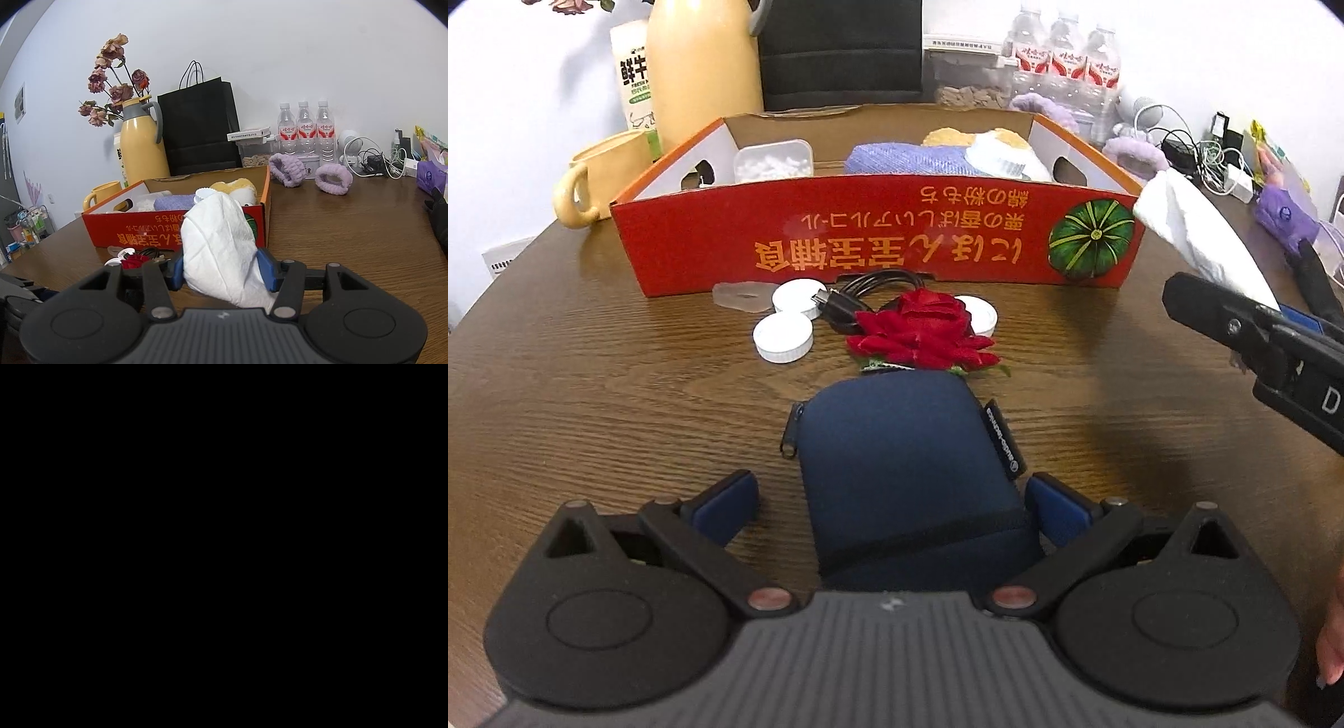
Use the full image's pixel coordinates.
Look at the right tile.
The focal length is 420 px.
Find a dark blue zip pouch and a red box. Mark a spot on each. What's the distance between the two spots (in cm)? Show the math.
Dark blue zip pouch: at (904, 464), depth ≈ 12.9 cm
Red box: at (873, 241), depth ≈ 22.1 cm
Gap in the image plane ≈ 10.2 cm
Depth gap = 22.1 − 12.9 = 9.2 cm
Straight-line distance = √(gap in the image plane² + depth gap²) = √(10.2² + 9.2²) = 13.7 cm
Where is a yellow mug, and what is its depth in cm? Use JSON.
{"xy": [594, 178], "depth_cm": 31.1}
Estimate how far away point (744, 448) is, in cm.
16.7
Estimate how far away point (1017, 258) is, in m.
0.23
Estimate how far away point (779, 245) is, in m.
0.22
